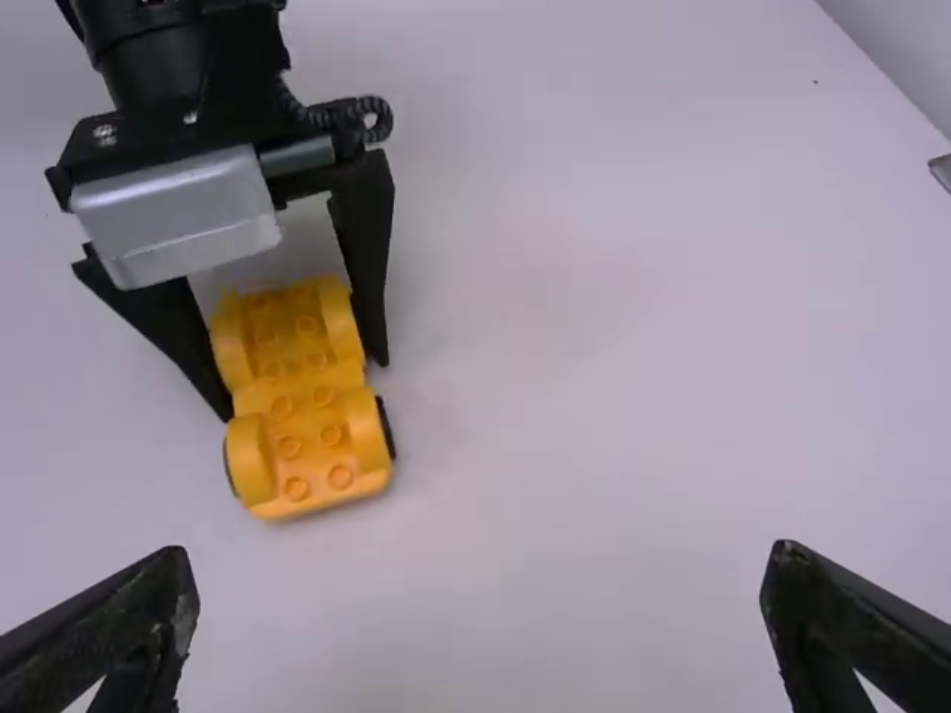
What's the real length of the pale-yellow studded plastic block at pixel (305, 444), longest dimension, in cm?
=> ~9.0 centimeters
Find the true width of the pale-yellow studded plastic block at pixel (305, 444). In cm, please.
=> ~5.0 centimeters
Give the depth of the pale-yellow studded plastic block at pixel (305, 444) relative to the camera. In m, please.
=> ~0.216 meters
